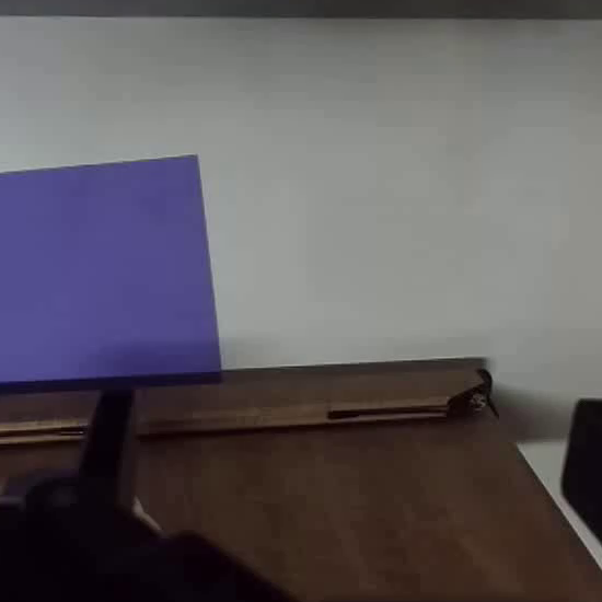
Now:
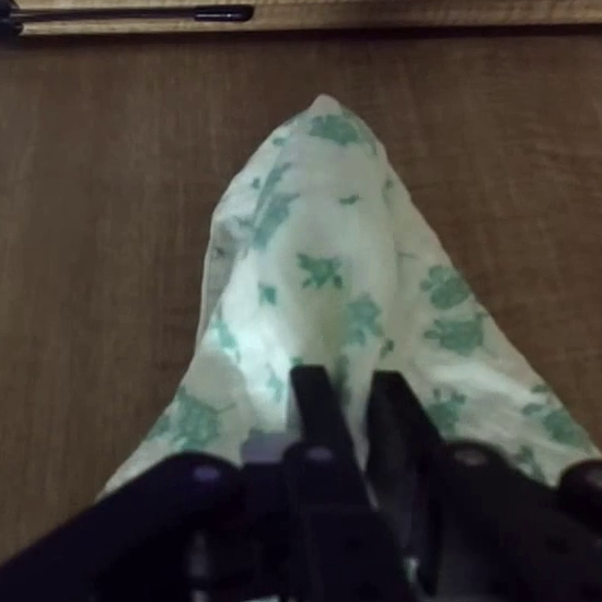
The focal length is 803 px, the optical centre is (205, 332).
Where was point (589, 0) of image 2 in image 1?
[274, 415]
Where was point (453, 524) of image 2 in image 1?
on the gripper
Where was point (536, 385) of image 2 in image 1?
out of view
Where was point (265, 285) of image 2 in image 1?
hidden
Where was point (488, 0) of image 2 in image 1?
[220, 418]
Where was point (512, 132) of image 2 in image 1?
[235, 490]
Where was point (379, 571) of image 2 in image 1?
on the gripper
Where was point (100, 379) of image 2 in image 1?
out of view
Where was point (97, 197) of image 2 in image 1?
hidden
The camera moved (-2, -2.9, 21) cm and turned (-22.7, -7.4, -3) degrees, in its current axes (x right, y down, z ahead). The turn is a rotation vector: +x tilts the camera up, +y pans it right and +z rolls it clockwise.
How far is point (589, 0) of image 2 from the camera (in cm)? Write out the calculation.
Match in image 1: (274, 415)
Lens distortion: small
Without the rotation = (274, 415) rotated by (22.7, 7.4, 3) degrees = (390, 94)
Shift in x = 390 - 589 = -199 px
Pixels from centre = 390 - 205 = 185 px
Depth = (focal length * move right - pixels from centre * move ahead) / shift = (803 * (-2) - 185 * 21) / (-199) = (-1606 - 3885) / (-199) = -5491 / (-199) = 27.6 cm
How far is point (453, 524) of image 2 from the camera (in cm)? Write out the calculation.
Match in image 1: it moves with the camera, so can't triangulate
Estimated depth: about 11.7 cm
